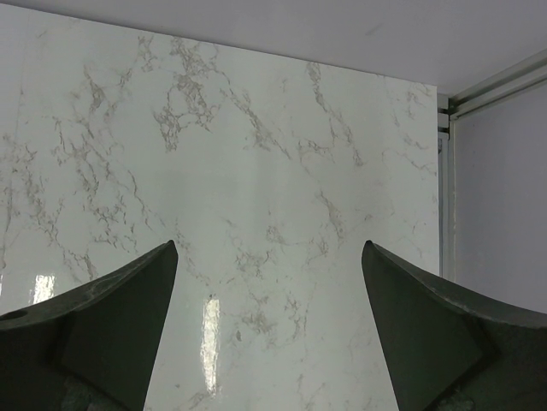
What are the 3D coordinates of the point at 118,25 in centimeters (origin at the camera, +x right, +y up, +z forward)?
(-17.5, 20.6, 37.8)

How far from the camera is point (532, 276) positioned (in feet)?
1.332

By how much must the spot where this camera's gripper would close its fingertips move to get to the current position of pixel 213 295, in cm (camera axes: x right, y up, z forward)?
(-6.4, -8.0, 22.6)

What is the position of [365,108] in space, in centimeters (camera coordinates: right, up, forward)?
(12.7, 13.2, 45.1)

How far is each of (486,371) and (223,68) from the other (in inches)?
15.95

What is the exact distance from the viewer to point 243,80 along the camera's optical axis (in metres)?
0.408

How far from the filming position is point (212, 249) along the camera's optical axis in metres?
0.380

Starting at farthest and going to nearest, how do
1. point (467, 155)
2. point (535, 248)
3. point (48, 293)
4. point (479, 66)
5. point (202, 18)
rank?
point (467, 155) > point (479, 66) > point (535, 248) > point (202, 18) > point (48, 293)

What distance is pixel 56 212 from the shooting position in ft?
1.119

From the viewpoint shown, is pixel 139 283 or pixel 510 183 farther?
pixel 510 183

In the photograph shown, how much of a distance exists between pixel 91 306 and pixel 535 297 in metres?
0.492

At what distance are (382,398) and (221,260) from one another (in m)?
0.271

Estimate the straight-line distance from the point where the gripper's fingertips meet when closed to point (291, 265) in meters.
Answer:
0.261

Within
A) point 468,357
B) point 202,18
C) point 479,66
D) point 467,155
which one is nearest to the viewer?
point 468,357

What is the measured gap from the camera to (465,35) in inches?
14.57

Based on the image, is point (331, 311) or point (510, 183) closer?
point (331, 311)

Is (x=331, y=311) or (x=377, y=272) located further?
(x=331, y=311)

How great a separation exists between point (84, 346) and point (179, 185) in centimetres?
31.0

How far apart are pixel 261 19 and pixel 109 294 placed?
13.85 inches

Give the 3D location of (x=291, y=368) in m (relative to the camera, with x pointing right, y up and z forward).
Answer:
(0.023, -0.191, 0.392)

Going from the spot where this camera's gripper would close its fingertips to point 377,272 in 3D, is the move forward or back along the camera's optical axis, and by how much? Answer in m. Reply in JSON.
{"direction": "back", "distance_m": 0.018}

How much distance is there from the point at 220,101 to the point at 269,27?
0.099 metres

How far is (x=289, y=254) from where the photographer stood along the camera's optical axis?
404 millimetres

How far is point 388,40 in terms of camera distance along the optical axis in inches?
15.16

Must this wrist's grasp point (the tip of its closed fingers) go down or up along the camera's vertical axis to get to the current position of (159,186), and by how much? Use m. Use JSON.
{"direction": "up", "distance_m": 0.043}

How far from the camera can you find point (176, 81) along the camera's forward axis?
1.267 ft

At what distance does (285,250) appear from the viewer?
0.403 meters
